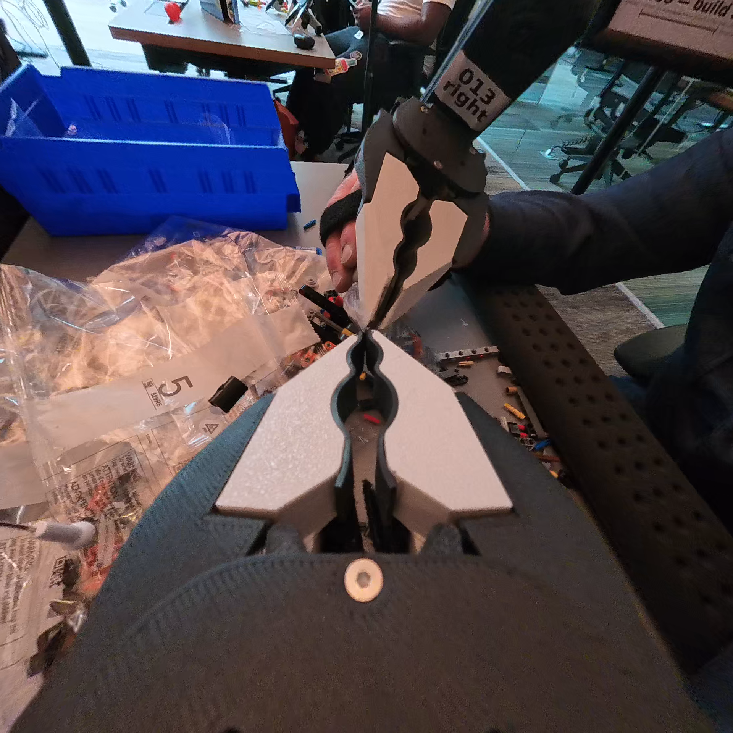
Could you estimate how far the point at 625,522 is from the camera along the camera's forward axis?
231 mm

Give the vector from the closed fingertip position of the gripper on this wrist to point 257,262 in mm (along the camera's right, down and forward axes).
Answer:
(-119, -98, 183)

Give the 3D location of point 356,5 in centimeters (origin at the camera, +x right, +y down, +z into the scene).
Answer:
(-4.7, -168.3, 143.4)

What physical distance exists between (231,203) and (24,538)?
13.86 inches

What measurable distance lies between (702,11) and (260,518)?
78.6 centimetres

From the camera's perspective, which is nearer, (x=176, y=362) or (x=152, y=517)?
(x=152, y=517)

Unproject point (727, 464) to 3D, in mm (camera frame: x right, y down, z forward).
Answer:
(354, 96, 302)

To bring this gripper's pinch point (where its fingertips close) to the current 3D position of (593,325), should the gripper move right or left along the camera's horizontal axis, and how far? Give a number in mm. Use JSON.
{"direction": "right", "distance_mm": 1134}

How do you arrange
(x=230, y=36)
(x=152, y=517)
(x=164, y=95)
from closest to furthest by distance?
(x=152, y=517)
(x=164, y=95)
(x=230, y=36)

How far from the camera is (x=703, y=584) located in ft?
0.69

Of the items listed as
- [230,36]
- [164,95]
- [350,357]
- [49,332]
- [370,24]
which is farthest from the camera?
[370,24]

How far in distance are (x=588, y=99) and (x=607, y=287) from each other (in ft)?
9.71

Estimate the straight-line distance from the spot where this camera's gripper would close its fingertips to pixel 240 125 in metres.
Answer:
0.50

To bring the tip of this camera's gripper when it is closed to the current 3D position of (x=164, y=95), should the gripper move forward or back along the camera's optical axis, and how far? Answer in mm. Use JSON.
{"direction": "forward", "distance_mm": 264}

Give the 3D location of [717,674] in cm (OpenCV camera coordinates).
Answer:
(21.3, 18.6, 18.6)

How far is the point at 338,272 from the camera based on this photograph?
20.6 centimetres

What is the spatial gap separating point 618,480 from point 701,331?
21.7 centimetres

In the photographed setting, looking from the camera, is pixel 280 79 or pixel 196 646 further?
pixel 280 79

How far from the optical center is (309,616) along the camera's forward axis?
0.149ft

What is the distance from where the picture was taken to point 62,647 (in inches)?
6.06

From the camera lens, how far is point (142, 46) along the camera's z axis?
1099 mm

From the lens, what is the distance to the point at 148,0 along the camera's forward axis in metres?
1.28

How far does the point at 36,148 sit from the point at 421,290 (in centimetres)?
38.1

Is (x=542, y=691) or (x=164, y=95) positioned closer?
(x=542, y=691)

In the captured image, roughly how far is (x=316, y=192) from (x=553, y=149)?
130.28 inches

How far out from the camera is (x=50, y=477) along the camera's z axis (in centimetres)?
17.1

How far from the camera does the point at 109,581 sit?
5.3 cm
